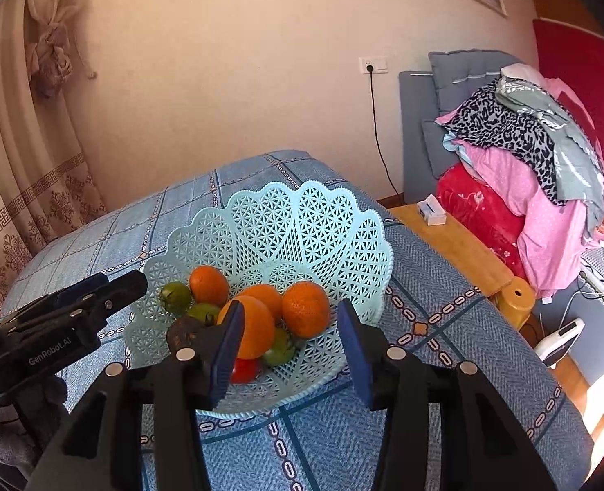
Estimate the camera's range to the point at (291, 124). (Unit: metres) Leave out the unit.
1.135
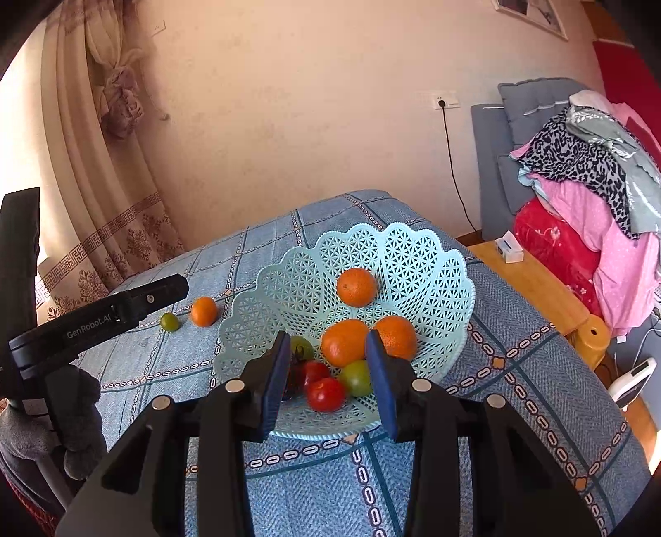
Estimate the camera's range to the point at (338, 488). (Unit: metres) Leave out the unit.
0.122
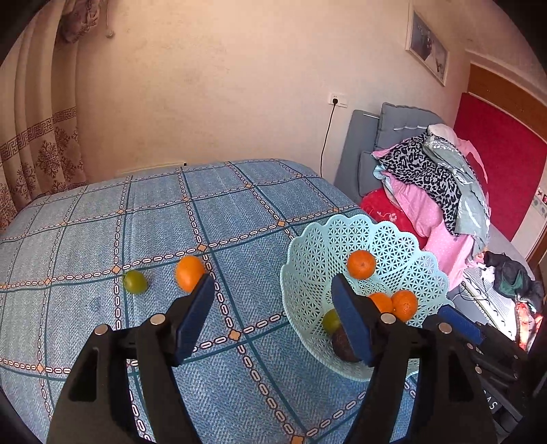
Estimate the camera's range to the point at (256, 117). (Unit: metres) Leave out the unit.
1.071
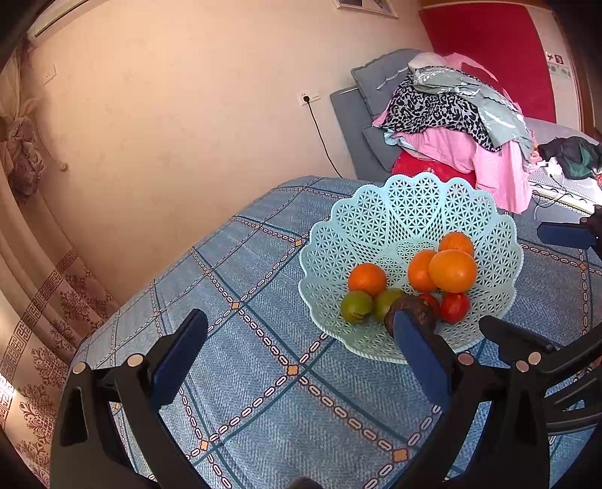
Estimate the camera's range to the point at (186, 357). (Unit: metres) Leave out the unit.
0.081
